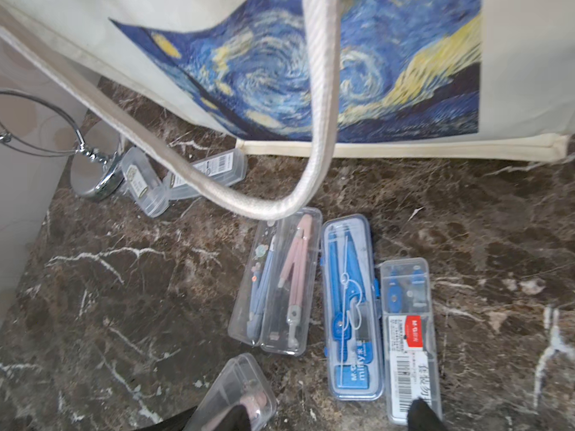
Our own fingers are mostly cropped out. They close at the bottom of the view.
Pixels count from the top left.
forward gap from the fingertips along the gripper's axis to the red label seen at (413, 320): 12.7cm
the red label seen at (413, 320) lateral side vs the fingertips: right
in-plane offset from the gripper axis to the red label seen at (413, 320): right by 6.9cm, then down by 6.4cm
